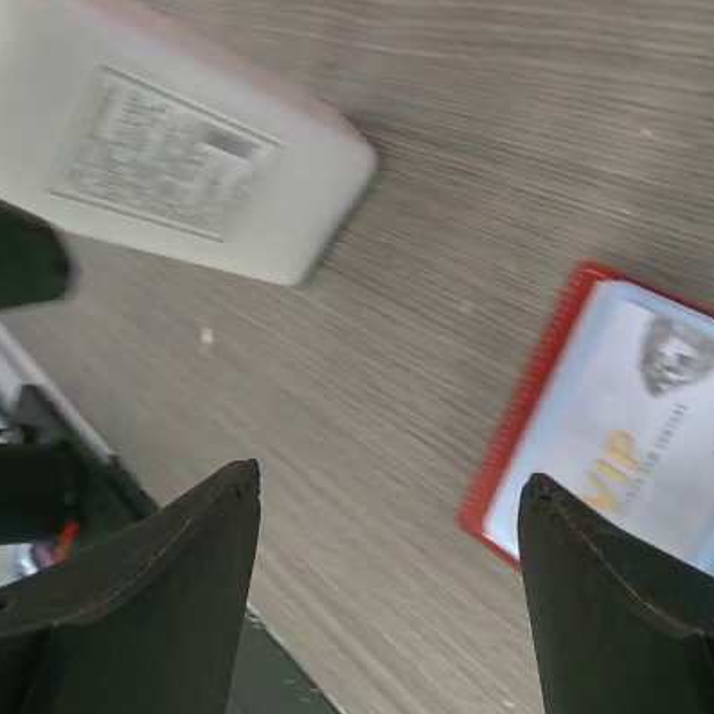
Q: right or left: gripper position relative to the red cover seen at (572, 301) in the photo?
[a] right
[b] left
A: b
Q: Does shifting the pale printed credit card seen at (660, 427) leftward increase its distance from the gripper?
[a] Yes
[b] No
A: b
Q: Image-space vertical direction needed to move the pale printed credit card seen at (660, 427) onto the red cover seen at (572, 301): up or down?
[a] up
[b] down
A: a
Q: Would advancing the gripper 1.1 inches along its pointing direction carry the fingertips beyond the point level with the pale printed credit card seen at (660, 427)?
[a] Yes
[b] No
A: b
